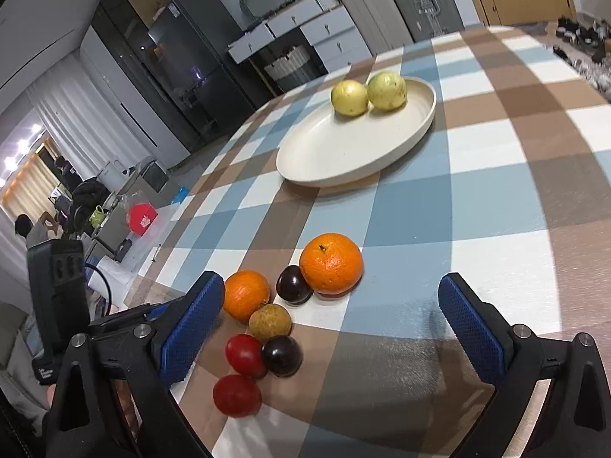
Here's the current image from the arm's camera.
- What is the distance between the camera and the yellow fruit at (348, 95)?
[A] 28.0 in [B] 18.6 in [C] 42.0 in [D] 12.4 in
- D
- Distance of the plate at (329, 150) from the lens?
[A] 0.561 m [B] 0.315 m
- B
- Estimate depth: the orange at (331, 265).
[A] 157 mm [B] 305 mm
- A
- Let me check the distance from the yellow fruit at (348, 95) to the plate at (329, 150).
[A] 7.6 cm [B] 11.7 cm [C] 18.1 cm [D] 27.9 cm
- A
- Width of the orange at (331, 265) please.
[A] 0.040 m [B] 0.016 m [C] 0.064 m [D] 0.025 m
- A
